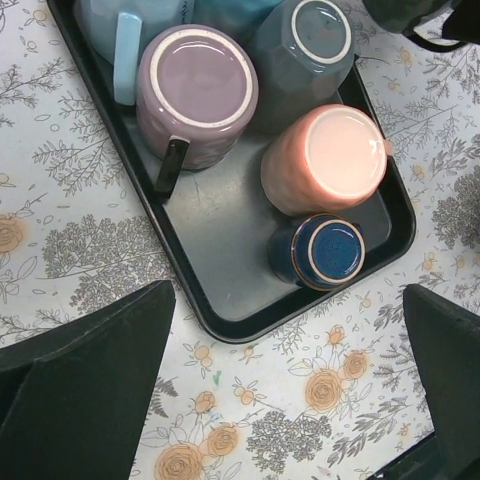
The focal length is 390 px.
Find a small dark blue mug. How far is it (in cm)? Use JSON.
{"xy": [317, 252], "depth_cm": 30.4}
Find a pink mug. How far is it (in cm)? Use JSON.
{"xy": [324, 165], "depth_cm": 29.7}
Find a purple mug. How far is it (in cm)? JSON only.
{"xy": [197, 87], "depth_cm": 27.0}
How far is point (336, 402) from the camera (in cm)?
39.3
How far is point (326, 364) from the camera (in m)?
0.39
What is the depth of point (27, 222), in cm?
30.3
